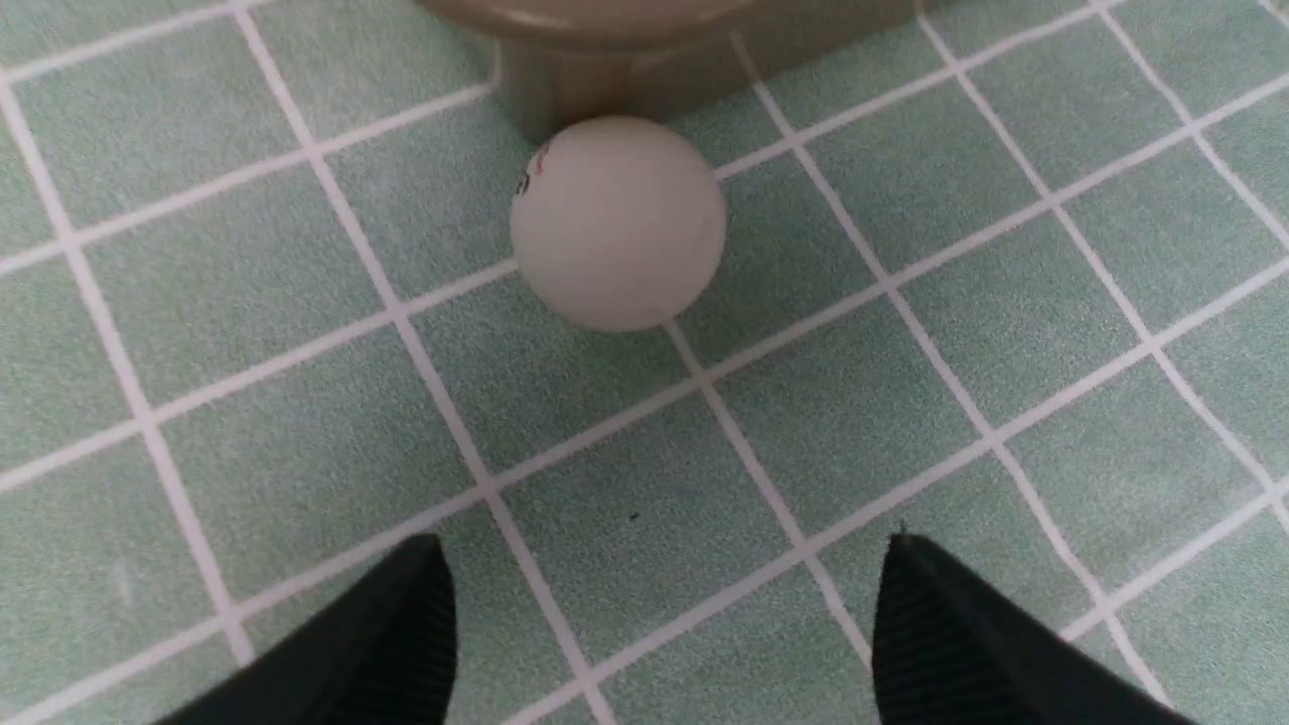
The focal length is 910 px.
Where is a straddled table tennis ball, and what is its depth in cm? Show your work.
Location: (619, 202)
Endpoints: (511, 224), (725, 224)
Span in pixels = 725 − 511 = 214 px
Actual span ≈ 3.9 cm
Depth = focal length × actual span / span in pixels = 910 × 3.9 / 214 = 16.6 cm
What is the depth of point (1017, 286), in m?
0.207
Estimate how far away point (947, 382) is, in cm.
19.6
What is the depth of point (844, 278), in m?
0.201
